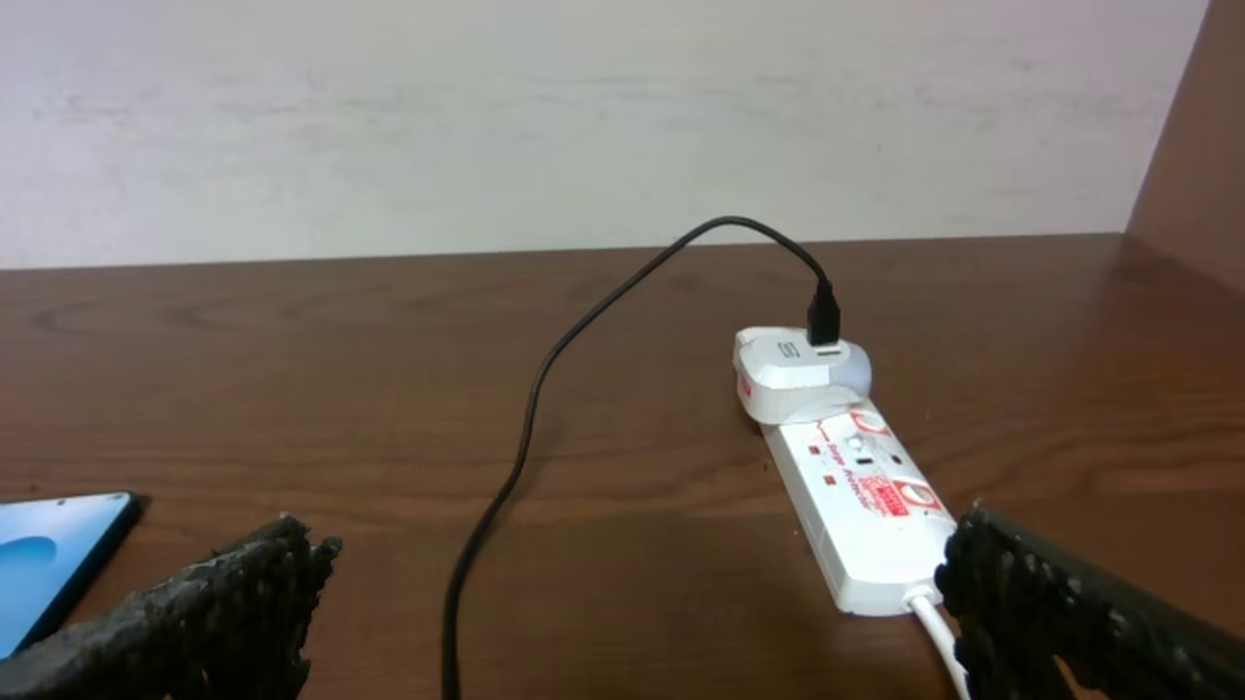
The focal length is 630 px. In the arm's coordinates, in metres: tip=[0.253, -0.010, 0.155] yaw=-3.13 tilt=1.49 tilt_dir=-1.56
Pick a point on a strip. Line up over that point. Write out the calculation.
Strip: pixel (854, 494)
Where the gripper would land: below the image
Error right in the image ≈ 0.109 m
Error up in the image ≈ 0.163 m
Image right, in the arm's axes = (cos(yaw), sin(yaw)) = (cos(-3.13), sin(-3.13)) = (-1.000, -0.012)
Image up, in the arm's axes = (-sin(yaw), cos(yaw)) = (0.012, -1.000)
Move = error right × image right + error up × image up = 0.109 × (-1.000, -0.012) + 0.163 × (0.012, -1.000) = (-0.107, -0.164) m
Target = tip + move = (0.253, -0.010) + (-0.107, -0.164) = (0.146, -0.174) m
Length of the move = √((-0.107)² + (-0.164)²) = 0.196 m
Lined up to begin with (within 0.02 m)? 0.196 ≥ 0.02, so no
